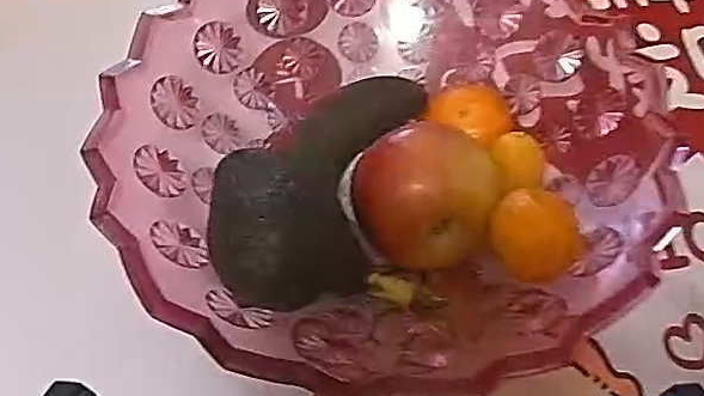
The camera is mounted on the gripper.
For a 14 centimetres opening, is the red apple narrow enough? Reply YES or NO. YES
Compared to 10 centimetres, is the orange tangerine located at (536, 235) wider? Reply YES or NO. NO
